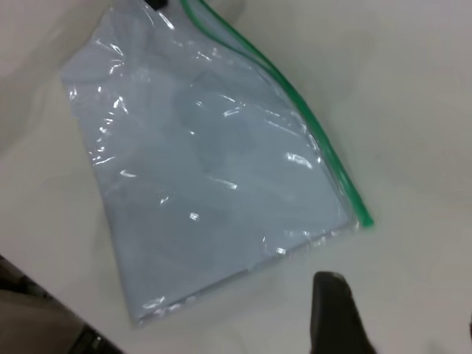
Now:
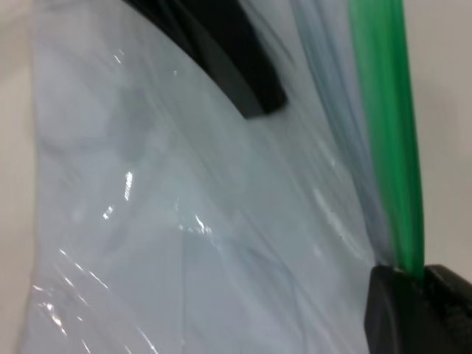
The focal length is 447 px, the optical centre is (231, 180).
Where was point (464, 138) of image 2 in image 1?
[340, 28]
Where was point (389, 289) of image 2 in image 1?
on the gripper
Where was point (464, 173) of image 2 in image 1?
[344, 42]
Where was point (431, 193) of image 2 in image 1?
[331, 56]
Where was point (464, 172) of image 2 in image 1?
[343, 42]
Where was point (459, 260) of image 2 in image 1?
[352, 78]
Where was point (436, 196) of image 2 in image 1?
[334, 56]
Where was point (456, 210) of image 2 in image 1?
[345, 59]
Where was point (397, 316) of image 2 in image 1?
on the gripper
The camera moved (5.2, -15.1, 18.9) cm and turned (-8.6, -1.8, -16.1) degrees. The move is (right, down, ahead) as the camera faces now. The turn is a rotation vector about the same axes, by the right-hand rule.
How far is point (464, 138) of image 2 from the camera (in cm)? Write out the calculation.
Match in image 1: (340, 28)
Lens distortion: small
With the camera's turn undone = (340, 28) rotated by (8.6, 1.8, 16.1) degrees = (412, -11)
Parallax in y = -11 - 138 = -149 px
Pixels from centre = -11 - 180 = -191 px
Depth = (focal length * move down - pixels from centre * move ahead) / parallax = (447 * (-15.1) - (-191) * 18.9) / (-149) = (-6749.7 - (-3609.9)) / (-149) = -3139.8 / (-149) = 21.1 cm
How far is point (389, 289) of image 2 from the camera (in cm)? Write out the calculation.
Match in image 1: it moves with the camera, so can't triangulate
Depth by eye ~ 11.0 cm
